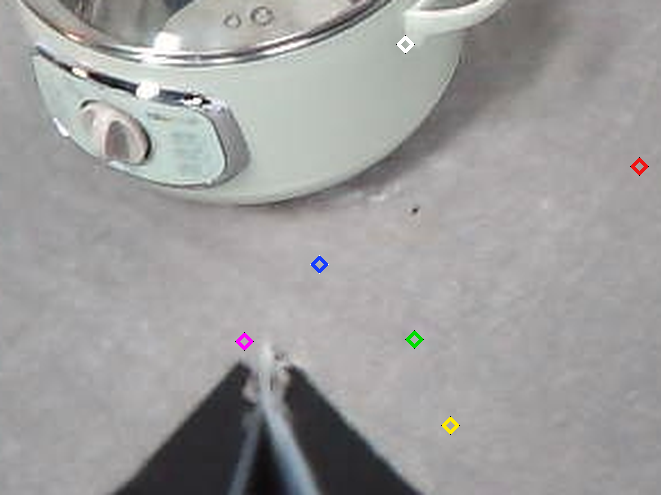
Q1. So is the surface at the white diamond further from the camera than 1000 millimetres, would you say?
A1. no

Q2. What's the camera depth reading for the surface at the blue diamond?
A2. 545 millimetres

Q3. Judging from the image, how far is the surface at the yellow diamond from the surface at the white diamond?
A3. 183 millimetres

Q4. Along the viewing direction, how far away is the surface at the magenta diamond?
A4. 526 millimetres

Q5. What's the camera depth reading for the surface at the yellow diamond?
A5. 496 millimetres

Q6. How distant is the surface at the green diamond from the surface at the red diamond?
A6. 157 millimetres

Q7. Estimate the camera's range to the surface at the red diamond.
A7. 558 millimetres

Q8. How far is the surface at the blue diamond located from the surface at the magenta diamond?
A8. 58 millimetres

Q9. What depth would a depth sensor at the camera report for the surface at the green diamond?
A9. 520 millimetres

